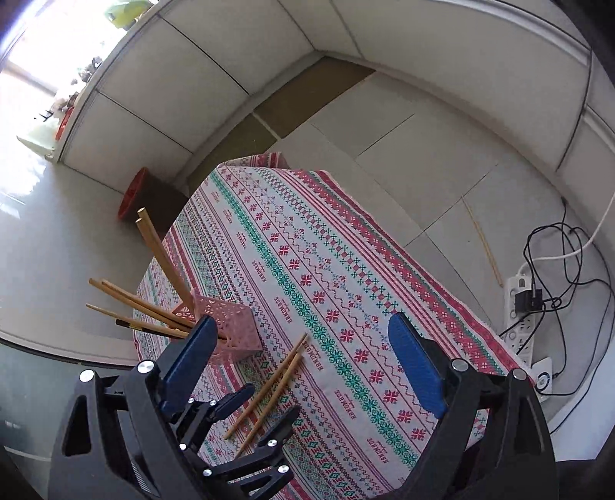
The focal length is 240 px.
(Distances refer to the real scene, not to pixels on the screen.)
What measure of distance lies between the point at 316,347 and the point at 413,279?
0.456 feet

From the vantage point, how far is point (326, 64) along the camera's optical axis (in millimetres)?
881

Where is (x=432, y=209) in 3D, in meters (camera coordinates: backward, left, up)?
(-0.497, -0.306, 0.106)

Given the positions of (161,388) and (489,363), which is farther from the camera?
(489,363)

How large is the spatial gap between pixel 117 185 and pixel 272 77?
97.3 centimetres

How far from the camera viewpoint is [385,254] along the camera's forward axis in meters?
0.267

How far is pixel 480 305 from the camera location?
386 mm

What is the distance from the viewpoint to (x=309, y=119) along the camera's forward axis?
0.809 meters

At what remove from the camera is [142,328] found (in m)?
0.243

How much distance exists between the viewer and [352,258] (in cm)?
28.0

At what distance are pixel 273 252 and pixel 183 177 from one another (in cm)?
108.6

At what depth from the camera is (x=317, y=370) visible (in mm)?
261

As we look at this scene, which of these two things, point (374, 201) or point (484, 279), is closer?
point (484, 279)

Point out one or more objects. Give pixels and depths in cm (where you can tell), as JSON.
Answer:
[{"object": "thin stick", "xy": [482, 239], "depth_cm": 41.7}, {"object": "small table", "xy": [346, 269], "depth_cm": 28.1}, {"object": "loose chopsticks", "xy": [264, 389], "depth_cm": 28.2}, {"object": "holder", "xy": [227, 319], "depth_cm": 28.4}, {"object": "power strip", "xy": [511, 300]}]

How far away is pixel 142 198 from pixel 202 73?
614 mm

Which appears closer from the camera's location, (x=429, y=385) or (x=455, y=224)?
(x=429, y=385)

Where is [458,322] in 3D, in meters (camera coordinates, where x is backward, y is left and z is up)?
(-0.206, -0.165, -0.072)

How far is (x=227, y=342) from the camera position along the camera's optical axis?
261 mm
